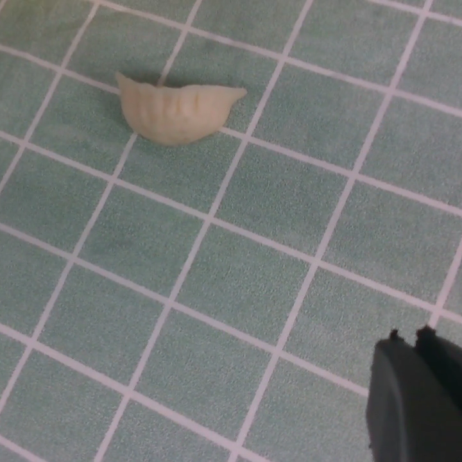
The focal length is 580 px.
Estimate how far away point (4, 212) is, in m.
0.264
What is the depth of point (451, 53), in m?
0.240
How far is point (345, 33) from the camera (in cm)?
25.1
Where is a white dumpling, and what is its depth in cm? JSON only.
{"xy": [174, 113], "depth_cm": 23.4}
